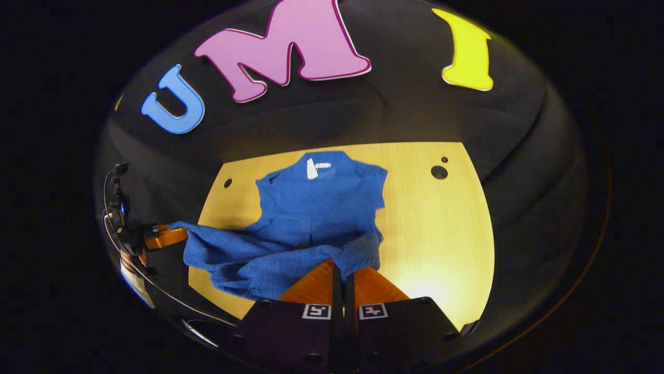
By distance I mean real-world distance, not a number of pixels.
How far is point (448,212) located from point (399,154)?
Roughly 0.27 meters.
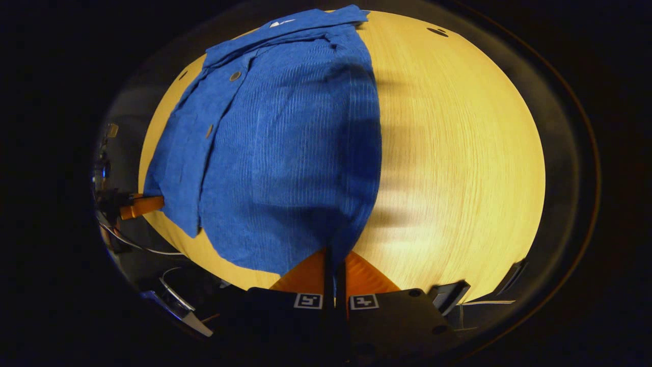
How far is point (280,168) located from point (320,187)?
Roughly 0.04 meters.
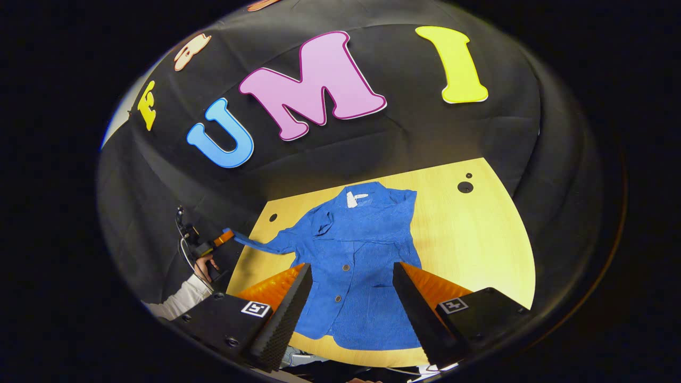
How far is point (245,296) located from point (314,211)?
Roughly 0.62 meters.
